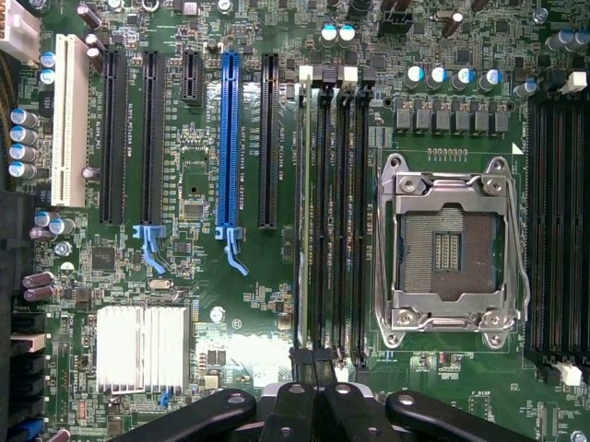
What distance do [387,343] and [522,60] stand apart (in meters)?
0.170

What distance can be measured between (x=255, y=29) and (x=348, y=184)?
9.8cm

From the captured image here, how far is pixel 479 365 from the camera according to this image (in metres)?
0.194

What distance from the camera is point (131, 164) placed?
0.632 ft

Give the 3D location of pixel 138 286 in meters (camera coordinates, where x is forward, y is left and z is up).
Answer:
(0.193, 0.083, -0.033)

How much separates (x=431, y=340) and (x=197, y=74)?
187 mm

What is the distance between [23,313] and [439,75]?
0.827 ft

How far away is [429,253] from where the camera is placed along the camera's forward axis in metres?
0.192

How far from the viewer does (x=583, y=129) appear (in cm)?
19.4

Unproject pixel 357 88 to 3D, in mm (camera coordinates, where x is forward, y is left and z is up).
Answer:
(189, -33, 71)

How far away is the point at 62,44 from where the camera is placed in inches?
7.05

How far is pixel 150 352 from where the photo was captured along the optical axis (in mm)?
184

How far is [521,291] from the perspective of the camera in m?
0.192

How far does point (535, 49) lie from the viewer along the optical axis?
19.6cm

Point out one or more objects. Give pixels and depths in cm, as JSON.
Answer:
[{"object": "ram", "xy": [304, 212], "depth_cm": 18.7}, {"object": "silver heatsink", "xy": [141, 345], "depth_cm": 18.4}]
